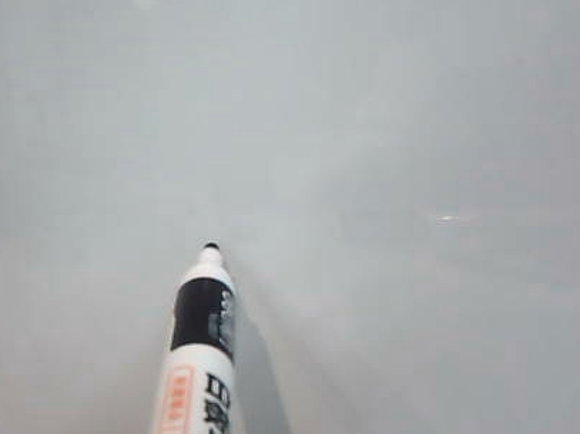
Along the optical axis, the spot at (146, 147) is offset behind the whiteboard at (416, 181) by 0.05 m.
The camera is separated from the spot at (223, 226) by 0.19 m.
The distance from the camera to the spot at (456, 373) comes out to 0.16 m.
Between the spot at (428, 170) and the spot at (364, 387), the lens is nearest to the spot at (428, 170).
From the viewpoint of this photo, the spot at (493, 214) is 0.14 m away.
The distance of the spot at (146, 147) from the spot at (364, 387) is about 0.10 m.
